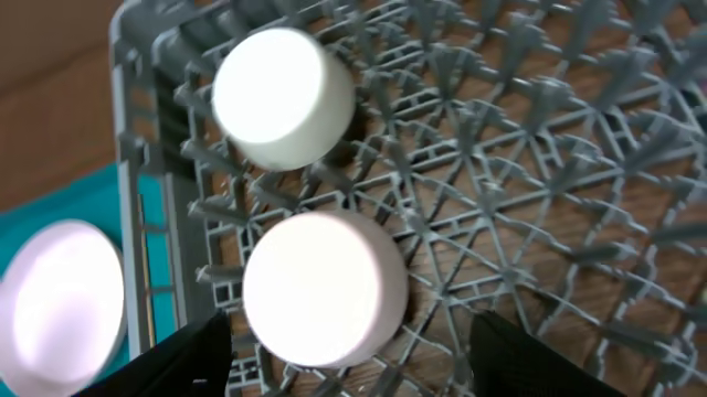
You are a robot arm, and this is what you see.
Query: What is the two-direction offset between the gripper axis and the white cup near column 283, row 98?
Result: left by 51 mm / up by 27 mm
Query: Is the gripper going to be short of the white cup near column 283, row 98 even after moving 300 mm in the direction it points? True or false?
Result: false
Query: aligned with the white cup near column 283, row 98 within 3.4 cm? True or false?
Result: false
